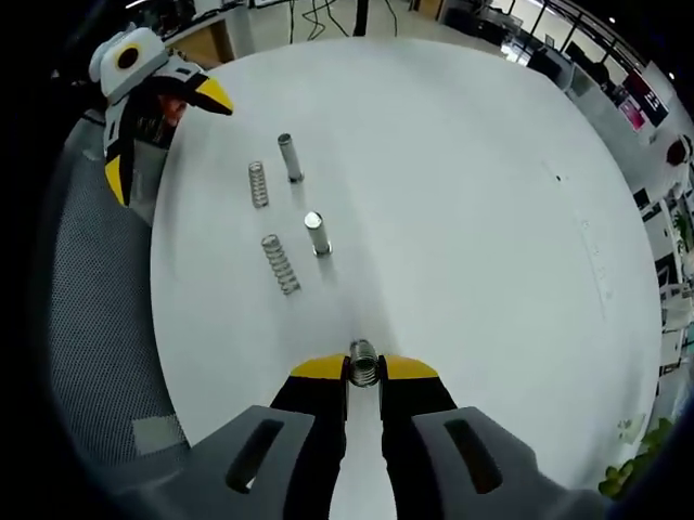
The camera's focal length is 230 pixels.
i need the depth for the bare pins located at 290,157 18.4cm
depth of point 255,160 22.6cm
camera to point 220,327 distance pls 17.0cm
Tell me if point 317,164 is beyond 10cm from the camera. yes
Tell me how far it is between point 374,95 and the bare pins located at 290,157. 18.9cm
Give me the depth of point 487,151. 25.1cm
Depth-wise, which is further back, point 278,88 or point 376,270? point 278,88
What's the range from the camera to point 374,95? 27.2cm
